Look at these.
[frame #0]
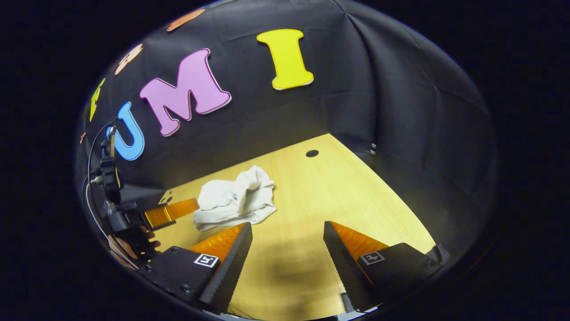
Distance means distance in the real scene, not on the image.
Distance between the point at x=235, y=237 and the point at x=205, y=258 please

Estimated: 0.050 m.

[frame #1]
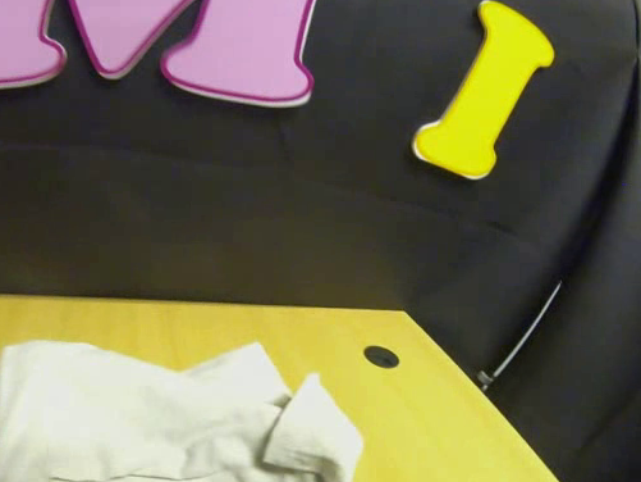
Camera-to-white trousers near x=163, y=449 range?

I'd say 0.291 m.

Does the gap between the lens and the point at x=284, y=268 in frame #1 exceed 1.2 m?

no

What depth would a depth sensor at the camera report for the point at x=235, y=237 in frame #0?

It's roughly 0.112 m from the lens.

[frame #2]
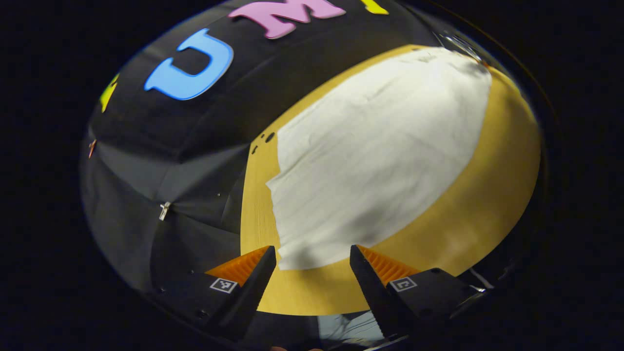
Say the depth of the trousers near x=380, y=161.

It's 0.213 m away.

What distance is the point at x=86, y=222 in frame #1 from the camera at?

0.411 m.

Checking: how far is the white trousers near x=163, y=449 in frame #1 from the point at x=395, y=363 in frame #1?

About 0.363 m, straight-line.

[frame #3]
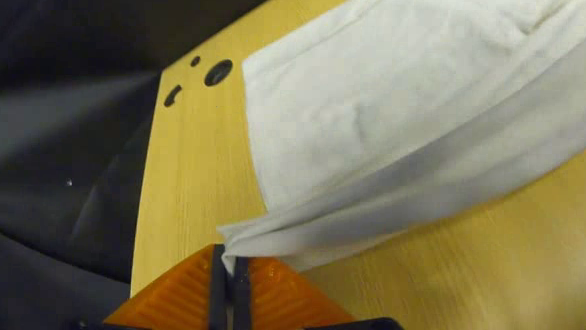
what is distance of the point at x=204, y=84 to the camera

0.441 m or so.

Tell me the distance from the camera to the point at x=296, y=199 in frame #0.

Somewhere near 0.406 m.

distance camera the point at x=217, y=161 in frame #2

I'd say 0.615 m.

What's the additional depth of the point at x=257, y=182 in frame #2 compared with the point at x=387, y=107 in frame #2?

The point at x=257, y=182 in frame #2 is 0.166 m farther back.

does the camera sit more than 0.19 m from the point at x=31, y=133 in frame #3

yes

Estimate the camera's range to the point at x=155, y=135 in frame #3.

The depth is 0.444 m.

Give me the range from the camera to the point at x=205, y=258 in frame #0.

It's 0.063 m away.

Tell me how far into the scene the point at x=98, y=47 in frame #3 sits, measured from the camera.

It's roughly 0.431 m from the lens.

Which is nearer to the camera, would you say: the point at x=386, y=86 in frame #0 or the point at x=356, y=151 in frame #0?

It looks like the point at x=386, y=86 in frame #0 is nearer.

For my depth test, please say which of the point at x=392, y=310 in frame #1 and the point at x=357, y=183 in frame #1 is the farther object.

Probably the point at x=392, y=310 in frame #1.

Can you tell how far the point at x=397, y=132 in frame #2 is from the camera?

Its depth is about 0.215 m.

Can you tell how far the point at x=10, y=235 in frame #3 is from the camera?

The camera is 0.422 m from the point at x=10, y=235 in frame #3.

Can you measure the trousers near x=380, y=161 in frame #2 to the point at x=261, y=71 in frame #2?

Roughly 0.498 m in a straight line.

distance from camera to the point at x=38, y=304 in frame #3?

It's 0.431 m away.

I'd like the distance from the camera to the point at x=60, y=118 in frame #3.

That's 0.481 m.

